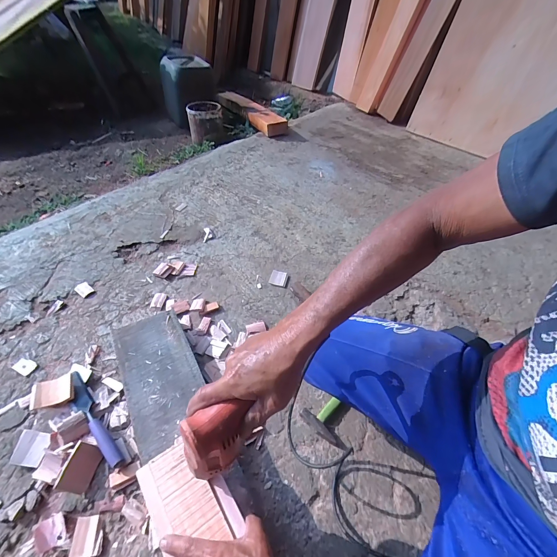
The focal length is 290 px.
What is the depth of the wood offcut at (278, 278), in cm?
90.4
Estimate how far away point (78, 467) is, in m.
0.54
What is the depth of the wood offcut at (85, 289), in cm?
83.0
